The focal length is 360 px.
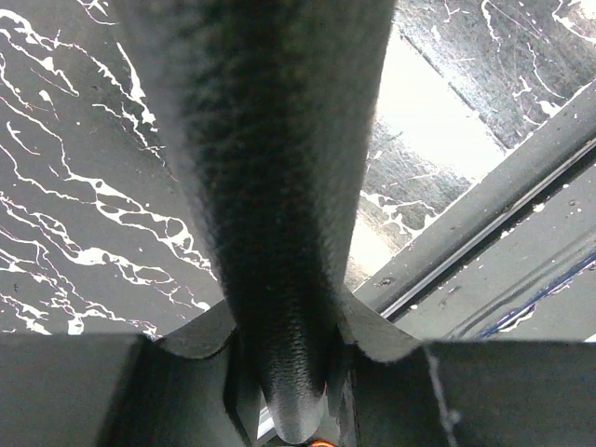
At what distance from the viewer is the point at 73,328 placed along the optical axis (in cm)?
32.0

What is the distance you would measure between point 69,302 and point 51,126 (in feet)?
0.491

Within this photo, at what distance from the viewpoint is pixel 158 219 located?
0.272 m

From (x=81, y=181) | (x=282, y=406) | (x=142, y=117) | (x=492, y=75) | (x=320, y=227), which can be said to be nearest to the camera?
(x=320, y=227)

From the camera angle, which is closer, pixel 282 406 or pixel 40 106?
pixel 282 406

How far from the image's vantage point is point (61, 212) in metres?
0.275

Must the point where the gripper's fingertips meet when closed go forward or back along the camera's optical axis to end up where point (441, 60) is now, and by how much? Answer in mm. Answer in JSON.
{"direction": "forward", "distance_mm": 69}

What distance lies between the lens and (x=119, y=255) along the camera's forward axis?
287mm

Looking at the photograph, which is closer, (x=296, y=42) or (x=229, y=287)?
(x=296, y=42)

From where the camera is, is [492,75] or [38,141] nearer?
[492,75]

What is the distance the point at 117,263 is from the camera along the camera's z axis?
29.0 cm

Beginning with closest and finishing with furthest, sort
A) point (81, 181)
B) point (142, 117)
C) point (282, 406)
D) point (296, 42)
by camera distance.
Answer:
1. point (296, 42)
2. point (282, 406)
3. point (142, 117)
4. point (81, 181)

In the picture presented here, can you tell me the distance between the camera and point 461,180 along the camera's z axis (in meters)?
0.246

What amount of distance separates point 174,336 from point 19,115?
0.260m

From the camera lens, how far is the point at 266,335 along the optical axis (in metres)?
0.079

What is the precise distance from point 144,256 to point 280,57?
0.278 metres

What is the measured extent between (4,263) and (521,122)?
15.91 inches

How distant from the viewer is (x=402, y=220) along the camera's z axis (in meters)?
0.261

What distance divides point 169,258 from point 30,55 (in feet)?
0.532

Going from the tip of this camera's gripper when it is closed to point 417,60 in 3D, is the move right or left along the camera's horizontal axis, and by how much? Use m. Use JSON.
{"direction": "right", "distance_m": 0.074}

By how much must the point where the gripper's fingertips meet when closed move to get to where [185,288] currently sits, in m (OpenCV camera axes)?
(-0.091, 0.031, 0.146)

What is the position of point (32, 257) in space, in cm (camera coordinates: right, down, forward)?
(-21.8, 2.5, 29.3)

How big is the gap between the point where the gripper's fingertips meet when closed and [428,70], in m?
0.158

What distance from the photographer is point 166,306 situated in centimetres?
30.5

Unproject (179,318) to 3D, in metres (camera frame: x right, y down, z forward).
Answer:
(-0.102, 0.079, 0.309)

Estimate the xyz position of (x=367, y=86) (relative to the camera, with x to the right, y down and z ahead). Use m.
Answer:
(0.009, -0.018, 0.047)

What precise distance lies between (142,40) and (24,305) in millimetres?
365
